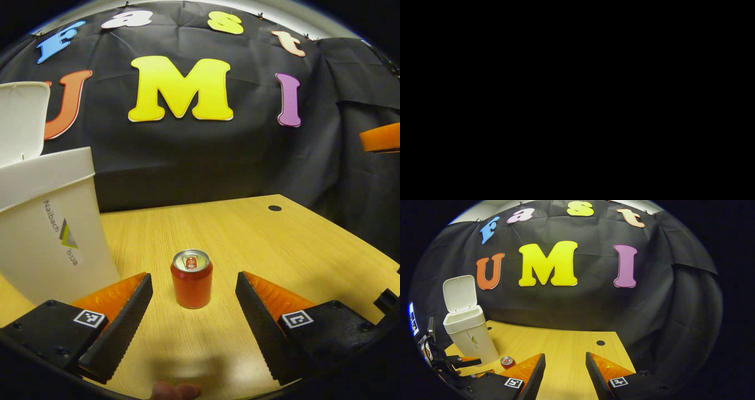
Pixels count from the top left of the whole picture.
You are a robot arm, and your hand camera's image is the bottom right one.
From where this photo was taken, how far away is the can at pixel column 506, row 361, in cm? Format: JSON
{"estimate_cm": 24.9}
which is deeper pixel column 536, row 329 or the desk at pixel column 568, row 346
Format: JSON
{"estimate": "pixel column 536, row 329"}
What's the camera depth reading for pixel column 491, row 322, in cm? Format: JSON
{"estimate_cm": 66.8}
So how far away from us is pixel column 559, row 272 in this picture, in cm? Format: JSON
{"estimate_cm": 56.6}
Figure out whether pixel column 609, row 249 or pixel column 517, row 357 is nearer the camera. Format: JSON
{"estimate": "pixel column 517, row 357"}
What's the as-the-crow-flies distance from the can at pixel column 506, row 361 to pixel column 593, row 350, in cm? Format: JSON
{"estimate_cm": 44.1}
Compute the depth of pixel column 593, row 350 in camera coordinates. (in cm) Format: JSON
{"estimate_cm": 51.5}
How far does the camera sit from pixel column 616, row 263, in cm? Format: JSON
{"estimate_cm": 54.2}
